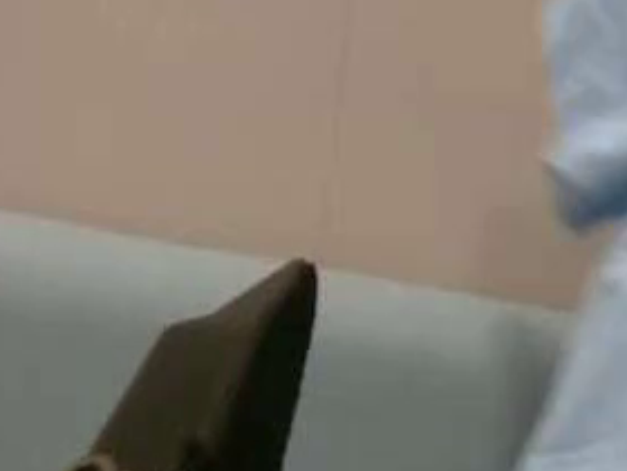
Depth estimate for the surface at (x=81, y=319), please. 63.9 cm
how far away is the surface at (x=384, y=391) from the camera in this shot 64.4 cm
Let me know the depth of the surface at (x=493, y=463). 64.5 cm
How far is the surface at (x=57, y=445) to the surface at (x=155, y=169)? 19.2 cm
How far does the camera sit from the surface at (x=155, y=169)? 68.6 cm
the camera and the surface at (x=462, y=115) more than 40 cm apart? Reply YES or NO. YES
